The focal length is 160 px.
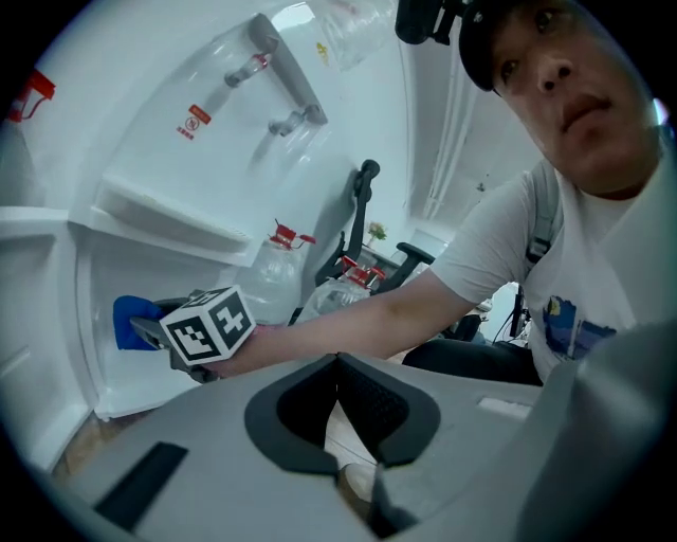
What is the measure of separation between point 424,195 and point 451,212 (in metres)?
0.845

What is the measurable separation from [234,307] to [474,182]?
12.440 feet

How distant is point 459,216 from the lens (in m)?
3.234

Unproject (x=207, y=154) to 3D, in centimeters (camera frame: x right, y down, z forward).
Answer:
(-17.9, -16.3, 15.2)

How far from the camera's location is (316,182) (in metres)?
0.728

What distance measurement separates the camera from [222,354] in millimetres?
134

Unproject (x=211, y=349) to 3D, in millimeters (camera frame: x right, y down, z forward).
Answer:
(-131, 80, 130)

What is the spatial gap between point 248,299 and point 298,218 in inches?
19.78

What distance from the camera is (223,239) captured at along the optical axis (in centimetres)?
20.2

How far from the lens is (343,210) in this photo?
1070 millimetres

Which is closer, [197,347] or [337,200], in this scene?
[197,347]

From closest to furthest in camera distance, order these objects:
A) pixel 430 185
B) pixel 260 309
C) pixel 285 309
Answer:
pixel 260 309, pixel 285 309, pixel 430 185

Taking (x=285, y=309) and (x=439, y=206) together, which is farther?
(x=439, y=206)

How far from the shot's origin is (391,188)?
182.8 cm

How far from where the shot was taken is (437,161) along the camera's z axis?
212.0 cm

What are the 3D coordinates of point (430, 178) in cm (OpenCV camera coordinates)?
(178.1, -182.9, 260.2)

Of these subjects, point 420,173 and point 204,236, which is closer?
point 204,236

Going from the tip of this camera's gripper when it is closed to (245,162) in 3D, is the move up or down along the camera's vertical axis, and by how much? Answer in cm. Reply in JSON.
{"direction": "up", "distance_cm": 22.9}

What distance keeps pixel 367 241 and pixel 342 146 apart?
0.959 metres

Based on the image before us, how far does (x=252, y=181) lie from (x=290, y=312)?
0.372 m

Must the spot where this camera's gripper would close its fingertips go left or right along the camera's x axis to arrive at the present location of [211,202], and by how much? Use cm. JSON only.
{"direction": "left", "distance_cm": 19.9}

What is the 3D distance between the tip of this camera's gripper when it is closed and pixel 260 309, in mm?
351

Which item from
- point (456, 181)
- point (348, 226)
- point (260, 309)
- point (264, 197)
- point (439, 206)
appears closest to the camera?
point (264, 197)

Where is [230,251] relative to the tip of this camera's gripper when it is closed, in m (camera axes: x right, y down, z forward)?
(-0.187, -0.088, 0.124)

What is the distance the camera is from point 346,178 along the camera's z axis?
0.923 m

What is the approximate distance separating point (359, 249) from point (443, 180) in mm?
3059

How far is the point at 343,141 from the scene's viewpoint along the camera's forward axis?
2.380 ft
